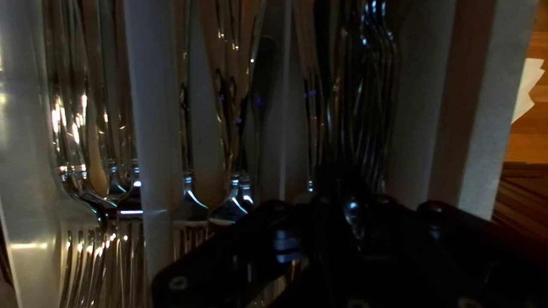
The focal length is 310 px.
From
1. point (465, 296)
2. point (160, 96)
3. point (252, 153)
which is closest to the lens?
point (465, 296)

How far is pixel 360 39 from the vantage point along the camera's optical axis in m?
0.17

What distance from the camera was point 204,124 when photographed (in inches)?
7.32

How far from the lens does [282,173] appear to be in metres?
0.19

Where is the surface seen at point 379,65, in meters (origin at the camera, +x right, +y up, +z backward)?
(0.056, 0.048, -0.169)

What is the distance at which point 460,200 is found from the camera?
5.55 inches

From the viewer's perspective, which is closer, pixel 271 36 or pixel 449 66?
pixel 449 66

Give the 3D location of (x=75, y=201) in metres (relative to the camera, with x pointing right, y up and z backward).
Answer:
(-0.122, -0.029, -0.192)

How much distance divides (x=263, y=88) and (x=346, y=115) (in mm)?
49

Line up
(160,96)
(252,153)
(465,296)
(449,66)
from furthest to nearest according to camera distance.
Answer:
(252,153) → (160,96) → (449,66) → (465,296)

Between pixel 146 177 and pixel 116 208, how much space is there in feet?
0.15

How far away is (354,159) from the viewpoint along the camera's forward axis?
0.604 feet

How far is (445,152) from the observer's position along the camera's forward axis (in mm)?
146

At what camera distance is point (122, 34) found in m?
0.17

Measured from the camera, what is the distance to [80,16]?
167 mm

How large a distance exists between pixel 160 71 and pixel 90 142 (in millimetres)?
64

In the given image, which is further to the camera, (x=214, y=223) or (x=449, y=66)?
(x=214, y=223)

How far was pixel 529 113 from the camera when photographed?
0.94 meters

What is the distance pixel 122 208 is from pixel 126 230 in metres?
0.01

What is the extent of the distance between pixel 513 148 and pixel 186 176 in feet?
3.65

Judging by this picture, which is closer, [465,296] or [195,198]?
[465,296]

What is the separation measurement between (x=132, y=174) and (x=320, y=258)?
14.3cm

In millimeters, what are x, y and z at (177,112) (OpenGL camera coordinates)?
(-56, 25, -180)
